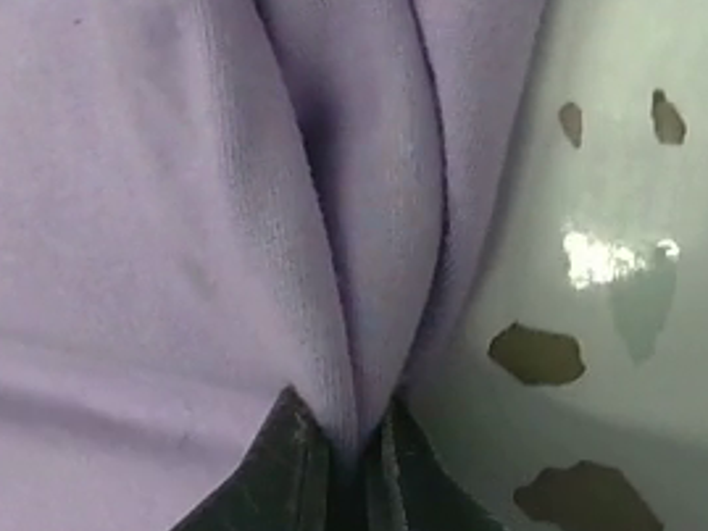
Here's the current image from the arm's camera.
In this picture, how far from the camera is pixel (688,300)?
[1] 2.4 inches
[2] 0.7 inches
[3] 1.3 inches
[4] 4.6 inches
4
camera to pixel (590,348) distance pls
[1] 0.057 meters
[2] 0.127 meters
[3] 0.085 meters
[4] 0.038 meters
2
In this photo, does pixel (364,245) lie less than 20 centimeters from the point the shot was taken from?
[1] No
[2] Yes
2
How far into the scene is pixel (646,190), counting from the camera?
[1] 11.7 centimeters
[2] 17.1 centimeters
1
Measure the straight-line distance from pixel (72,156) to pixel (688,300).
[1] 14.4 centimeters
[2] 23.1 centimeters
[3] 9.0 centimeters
3
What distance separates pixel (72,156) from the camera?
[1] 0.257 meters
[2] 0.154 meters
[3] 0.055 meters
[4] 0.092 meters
2
